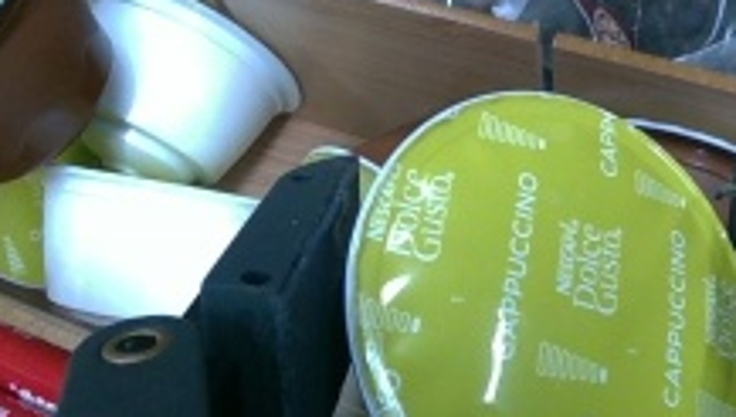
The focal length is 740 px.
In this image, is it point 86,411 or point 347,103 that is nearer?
point 86,411

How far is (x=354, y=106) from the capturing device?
173 millimetres

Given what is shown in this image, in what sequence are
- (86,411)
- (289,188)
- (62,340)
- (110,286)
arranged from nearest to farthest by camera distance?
(86,411), (289,188), (62,340), (110,286)

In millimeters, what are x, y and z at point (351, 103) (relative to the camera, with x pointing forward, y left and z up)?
(173, 3, 25)

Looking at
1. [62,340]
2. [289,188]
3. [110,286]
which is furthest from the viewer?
[110,286]

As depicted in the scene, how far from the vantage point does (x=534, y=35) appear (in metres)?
0.12

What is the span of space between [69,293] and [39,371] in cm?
3.1

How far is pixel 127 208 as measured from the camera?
0.482 feet

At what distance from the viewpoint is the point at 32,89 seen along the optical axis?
133 millimetres

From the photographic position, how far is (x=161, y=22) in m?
0.16

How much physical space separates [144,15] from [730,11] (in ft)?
0.40

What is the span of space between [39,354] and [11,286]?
0.05m

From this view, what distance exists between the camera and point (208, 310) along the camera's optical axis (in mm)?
75

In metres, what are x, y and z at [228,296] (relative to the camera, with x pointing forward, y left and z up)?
(0.075, 0.013, -0.008)

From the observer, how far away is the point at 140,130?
159 millimetres

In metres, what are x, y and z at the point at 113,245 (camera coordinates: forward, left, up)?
(0.147, 0.046, -0.007)

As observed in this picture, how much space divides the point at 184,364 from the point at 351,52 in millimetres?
94

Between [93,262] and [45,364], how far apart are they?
0.03 meters

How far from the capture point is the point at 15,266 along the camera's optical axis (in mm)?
167

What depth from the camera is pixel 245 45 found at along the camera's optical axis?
0.531 feet

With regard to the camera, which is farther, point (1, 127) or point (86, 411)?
point (1, 127)
